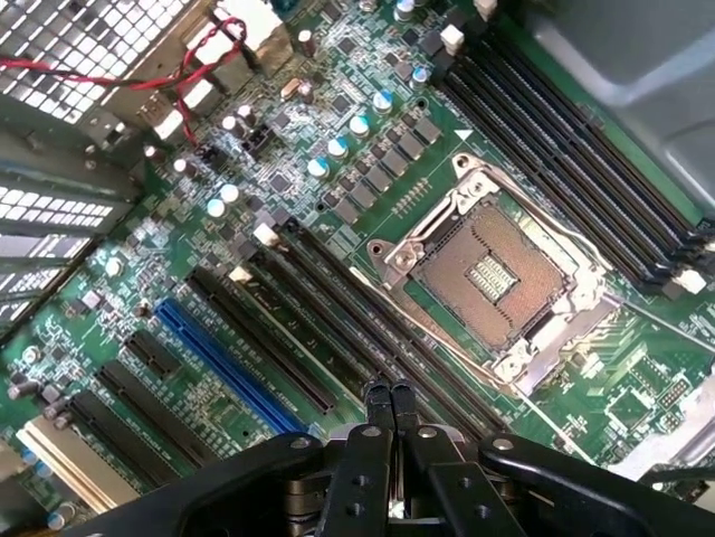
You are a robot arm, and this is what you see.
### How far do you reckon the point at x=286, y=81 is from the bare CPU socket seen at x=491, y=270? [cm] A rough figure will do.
13 cm.

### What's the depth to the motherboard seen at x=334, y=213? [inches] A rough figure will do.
8 in.

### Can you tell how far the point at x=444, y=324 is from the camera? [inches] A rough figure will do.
8 in.

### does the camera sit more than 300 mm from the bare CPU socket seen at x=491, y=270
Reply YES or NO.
NO.

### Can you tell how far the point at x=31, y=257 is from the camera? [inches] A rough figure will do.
7 in.

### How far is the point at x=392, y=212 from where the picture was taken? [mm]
205 mm.

